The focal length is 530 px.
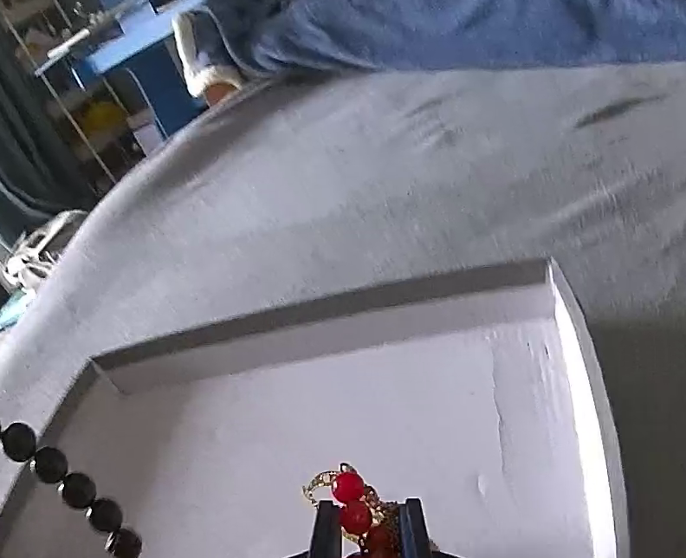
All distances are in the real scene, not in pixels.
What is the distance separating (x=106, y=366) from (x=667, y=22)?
2.577 ft

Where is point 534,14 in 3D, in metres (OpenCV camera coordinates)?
(0.274, -0.410, 0.695)

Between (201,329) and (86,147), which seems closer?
(201,329)

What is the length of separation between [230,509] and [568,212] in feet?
0.898

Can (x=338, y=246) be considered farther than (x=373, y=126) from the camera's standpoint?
No

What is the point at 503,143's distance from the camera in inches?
17.81

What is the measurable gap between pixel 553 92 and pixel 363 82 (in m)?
0.357

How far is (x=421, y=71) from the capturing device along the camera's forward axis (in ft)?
2.666

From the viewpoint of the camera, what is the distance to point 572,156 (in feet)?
1.287

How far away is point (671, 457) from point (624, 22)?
2.288ft

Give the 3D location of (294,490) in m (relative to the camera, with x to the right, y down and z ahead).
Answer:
(-0.022, 0.092, 0.221)

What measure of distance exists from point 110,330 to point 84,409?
13.3 cm

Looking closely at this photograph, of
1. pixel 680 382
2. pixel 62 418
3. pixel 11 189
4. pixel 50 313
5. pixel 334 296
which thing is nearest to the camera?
pixel 680 382

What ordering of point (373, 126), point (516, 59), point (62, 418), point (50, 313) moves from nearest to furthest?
point (62, 418) → point (50, 313) → point (373, 126) → point (516, 59)

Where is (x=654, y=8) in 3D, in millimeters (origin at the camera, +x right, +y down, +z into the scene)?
(423, -412, 594)

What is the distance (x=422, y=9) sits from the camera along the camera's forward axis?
796mm

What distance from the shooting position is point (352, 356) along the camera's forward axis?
0.279 metres

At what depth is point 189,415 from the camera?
29.3 centimetres

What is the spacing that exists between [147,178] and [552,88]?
52.5 cm

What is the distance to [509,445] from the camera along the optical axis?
199 millimetres

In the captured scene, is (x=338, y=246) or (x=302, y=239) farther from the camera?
(x=302, y=239)

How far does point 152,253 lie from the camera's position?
0.535m

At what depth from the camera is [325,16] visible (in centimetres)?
86.7
